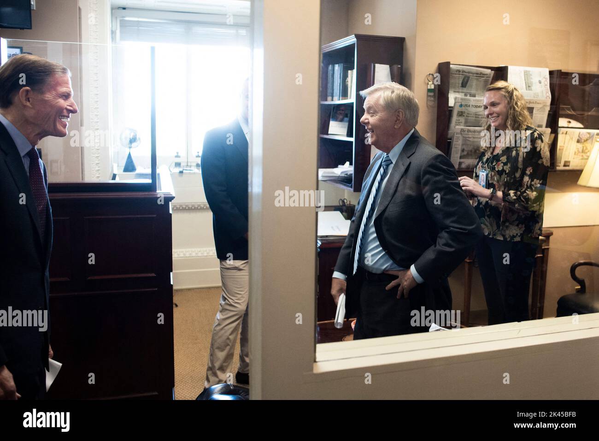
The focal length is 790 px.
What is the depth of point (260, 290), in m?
3.751
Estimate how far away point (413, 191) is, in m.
4.323
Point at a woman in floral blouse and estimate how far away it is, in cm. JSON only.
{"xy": [508, 201], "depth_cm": 458.0}
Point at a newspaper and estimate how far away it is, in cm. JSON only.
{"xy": [533, 90], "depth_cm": 466.3}
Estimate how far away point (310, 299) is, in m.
3.801
